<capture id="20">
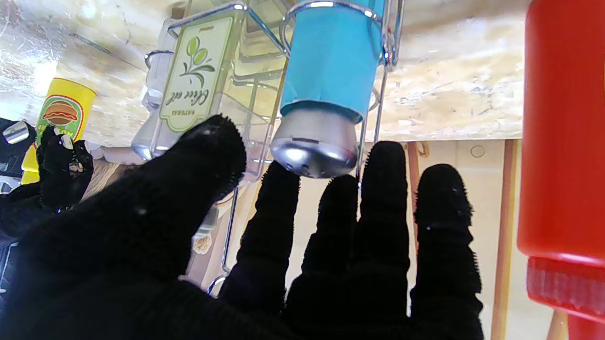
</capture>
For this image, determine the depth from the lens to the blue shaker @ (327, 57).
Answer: It's roughly 11.0 cm from the lens.
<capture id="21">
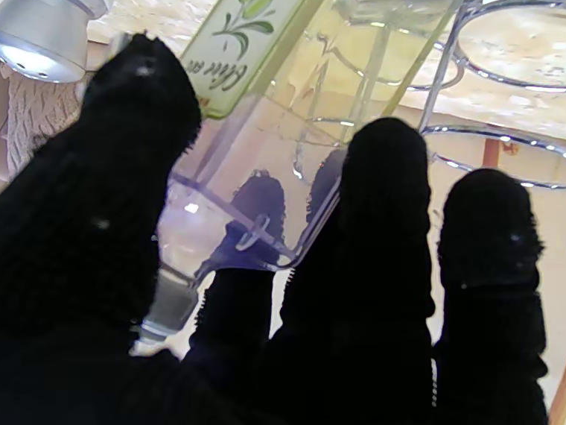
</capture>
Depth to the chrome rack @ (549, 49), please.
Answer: 19.2 cm.
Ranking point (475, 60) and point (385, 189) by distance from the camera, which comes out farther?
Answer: point (475, 60)
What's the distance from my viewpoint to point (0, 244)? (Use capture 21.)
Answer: Approximately 5.4 cm.
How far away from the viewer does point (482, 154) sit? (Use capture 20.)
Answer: It's about 31.5 cm away.
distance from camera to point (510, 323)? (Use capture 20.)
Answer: Depth: 25.4 cm.
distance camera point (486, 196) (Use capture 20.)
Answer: Around 30.1 cm.
